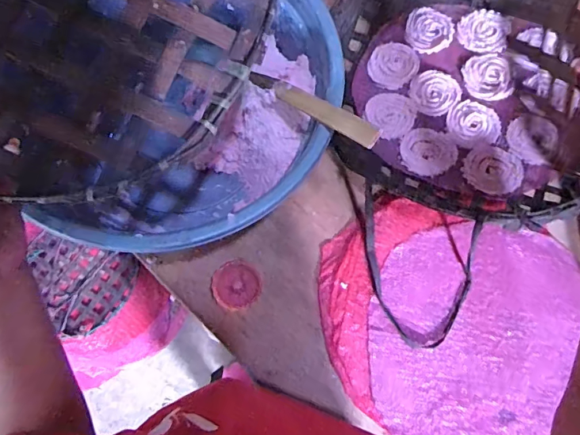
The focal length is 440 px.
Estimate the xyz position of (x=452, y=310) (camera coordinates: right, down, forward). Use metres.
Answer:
(0.218, 0.125, 0.595)

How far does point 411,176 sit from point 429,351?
0.244 m

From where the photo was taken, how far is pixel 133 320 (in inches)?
50.17

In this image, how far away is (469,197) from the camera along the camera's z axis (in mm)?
632

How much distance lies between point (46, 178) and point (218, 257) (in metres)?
0.292

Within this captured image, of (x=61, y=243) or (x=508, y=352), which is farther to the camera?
(x=61, y=243)

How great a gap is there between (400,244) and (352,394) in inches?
8.26

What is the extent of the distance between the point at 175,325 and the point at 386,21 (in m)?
1.015

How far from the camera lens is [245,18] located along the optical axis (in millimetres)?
379

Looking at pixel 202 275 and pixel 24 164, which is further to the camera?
pixel 202 275

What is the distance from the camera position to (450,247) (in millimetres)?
623

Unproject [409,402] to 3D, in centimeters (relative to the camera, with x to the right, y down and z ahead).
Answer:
(14.9, 23.1, 55.4)

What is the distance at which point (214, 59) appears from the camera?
373 mm

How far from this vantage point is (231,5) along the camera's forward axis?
37.6 cm

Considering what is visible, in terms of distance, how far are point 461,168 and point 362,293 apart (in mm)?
233

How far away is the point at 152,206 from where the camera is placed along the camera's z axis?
0.625 metres

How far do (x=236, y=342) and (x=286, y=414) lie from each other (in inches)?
7.62

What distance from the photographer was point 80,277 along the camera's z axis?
1274 millimetres

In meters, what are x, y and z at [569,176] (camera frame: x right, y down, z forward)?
(0.399, -0.058, 0.632)

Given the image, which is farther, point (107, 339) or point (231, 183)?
point (107, 339)

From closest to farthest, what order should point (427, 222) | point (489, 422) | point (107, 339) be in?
point (489, 422) < point (427, 222) < point (107, 339)

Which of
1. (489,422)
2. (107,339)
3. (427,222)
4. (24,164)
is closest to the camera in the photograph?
(24,164)

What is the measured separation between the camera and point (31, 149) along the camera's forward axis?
0.344m
